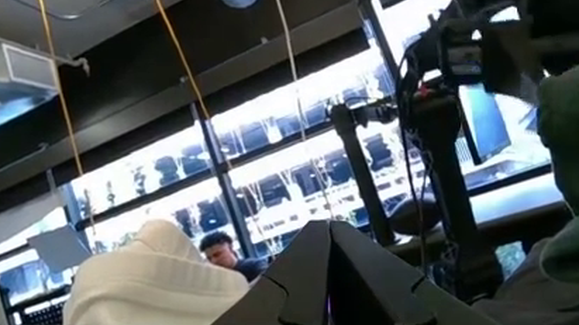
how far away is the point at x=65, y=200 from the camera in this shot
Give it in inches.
It's roughly 145.4 in from the lens.
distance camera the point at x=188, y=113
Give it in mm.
3511 mm.
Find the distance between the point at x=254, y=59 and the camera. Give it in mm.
Close to 3301 mm.
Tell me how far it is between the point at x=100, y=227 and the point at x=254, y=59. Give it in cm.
Just about 185.2 cm.
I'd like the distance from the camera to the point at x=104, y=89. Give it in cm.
Roughly 355.9 cm from the viewpoint.
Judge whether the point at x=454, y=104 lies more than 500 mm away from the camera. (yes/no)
yes
